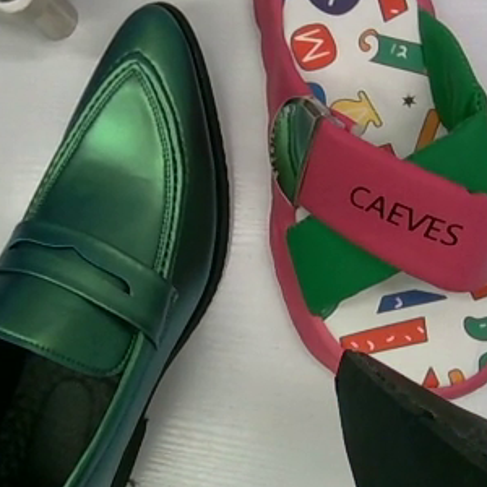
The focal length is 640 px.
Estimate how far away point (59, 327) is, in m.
0.294
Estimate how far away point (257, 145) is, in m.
0.360
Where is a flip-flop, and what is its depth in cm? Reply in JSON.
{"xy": [388, 215], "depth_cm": 26.3}
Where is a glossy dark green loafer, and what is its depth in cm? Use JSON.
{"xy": [99, 284], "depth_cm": 30.3}
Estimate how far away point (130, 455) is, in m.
0.365
